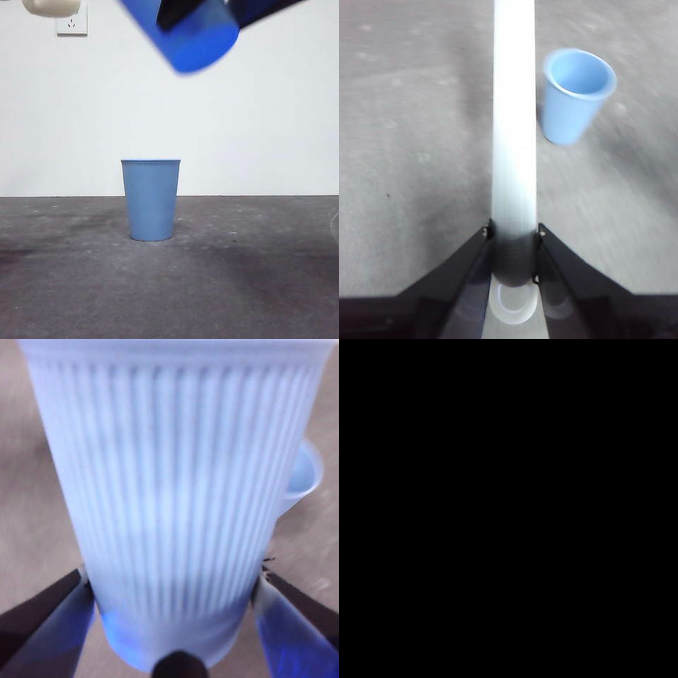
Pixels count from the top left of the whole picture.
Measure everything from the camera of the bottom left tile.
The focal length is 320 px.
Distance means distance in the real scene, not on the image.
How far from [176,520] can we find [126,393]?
2.9 cm

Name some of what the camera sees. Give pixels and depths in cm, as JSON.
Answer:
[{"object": "blue ribbed cup", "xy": [176, 494], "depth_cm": 6.9}]

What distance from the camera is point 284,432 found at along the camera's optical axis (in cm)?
6.8

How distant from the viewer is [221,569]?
86 millimetres

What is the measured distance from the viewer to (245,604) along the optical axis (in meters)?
0.114

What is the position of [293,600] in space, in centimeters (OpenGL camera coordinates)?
(3.8, -2.8, -9.8)

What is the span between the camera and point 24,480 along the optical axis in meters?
0.368

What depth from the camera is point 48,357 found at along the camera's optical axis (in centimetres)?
5.9

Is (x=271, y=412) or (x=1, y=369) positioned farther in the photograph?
(x=1, y=369)

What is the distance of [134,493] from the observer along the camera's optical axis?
0.070m

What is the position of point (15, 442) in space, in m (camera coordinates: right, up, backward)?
(-0.183, 0.080, -0.392)

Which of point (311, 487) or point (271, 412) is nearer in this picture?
point (271, 412)

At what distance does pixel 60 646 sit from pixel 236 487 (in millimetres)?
69

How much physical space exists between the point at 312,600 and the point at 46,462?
35.4cm

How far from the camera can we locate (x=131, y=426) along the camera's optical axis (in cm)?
6.1

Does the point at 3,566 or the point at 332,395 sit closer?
the point at 3,566

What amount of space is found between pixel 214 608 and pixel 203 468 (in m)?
0.050

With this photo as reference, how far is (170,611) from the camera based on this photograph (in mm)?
94
